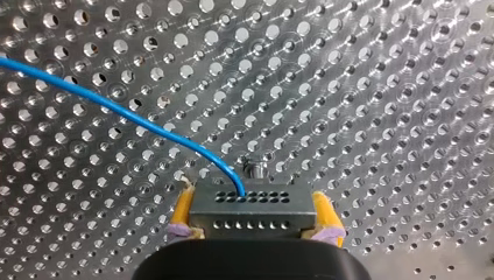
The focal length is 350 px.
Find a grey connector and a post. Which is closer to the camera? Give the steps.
Grey connector: at (280, 221), depth ≈ 13.8 cm
Post: at (251, 170), depth ≈ 26.7 cm
Compare the depths: 13.8 < 26.7
Closer: grey connector
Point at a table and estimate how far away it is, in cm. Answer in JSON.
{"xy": [378, 88], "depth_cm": 24.3}
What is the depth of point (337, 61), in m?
0.236
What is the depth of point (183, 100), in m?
0.247
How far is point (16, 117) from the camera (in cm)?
25.2
